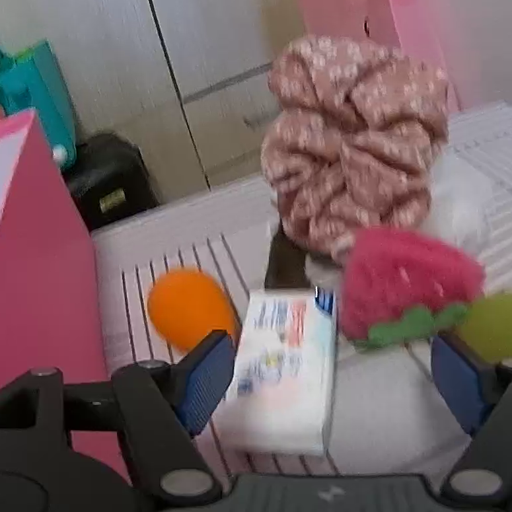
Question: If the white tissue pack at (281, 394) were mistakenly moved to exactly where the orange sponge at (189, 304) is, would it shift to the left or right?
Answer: left

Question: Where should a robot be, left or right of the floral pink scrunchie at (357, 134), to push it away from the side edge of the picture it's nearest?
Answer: right

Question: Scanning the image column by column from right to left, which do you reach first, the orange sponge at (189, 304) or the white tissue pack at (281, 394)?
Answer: the white tissue pack

